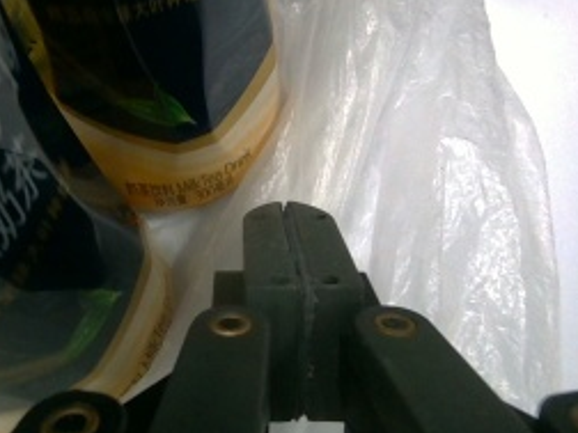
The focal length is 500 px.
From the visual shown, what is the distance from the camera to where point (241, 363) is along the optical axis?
6.2cm

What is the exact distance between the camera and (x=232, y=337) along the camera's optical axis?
2.63 inches

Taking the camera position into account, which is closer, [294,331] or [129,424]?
[129,424]

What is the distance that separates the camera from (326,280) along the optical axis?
81 mm

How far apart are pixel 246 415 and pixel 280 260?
0.113 ft

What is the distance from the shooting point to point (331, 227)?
9.6 cm

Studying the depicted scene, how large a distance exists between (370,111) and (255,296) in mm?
73

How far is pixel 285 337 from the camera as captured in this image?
3.08 inches

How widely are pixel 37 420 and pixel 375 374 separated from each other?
0.040 metres

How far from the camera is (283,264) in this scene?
0.084 m

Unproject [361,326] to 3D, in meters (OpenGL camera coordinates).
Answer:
(0.010, -0.015, -0.071)

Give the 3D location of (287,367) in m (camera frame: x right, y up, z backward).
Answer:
(0.000, -0.023, -0.078)

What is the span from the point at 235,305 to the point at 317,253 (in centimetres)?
1.8

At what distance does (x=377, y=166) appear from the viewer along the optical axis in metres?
0.126

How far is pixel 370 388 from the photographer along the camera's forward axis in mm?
66

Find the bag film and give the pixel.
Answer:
(425, 168)
